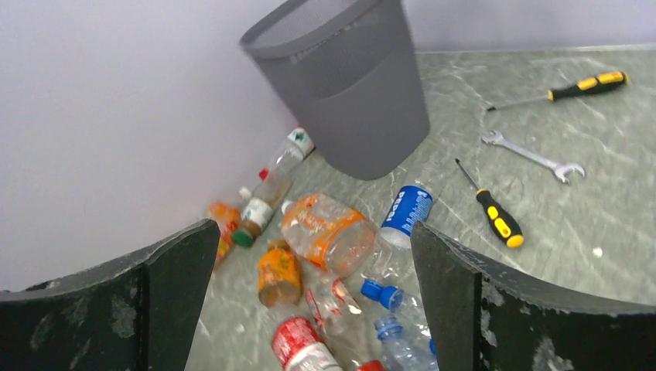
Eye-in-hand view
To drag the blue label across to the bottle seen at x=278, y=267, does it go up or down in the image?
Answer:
Down.
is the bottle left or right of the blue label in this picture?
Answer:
Left.
